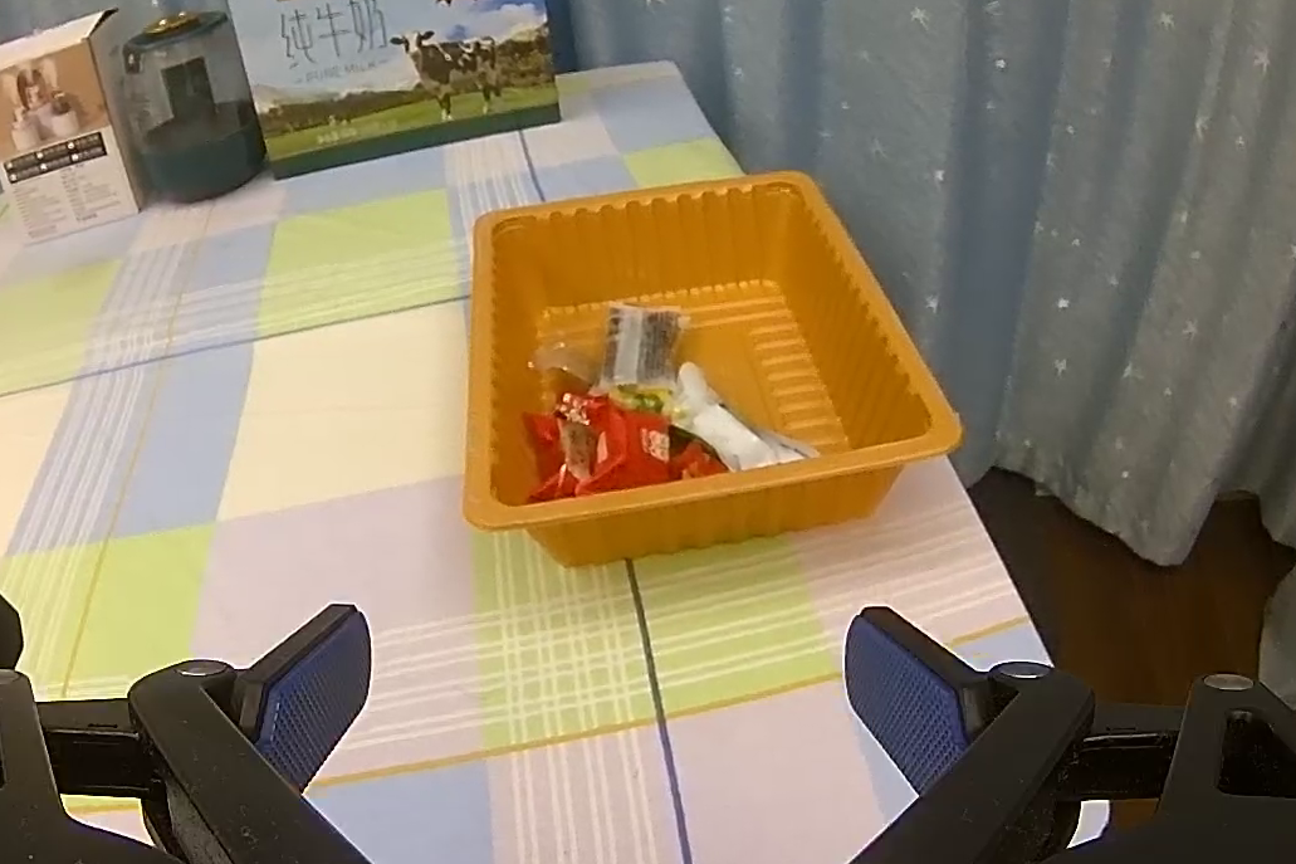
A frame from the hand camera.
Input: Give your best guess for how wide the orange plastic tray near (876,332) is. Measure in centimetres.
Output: About 21.6 centimetres, judging by the image.
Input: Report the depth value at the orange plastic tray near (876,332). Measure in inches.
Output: It's roughly 18.1 inches from the lens.
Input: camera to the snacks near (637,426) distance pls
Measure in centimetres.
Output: Roughly 44.9 centimetres from the viewpoint.
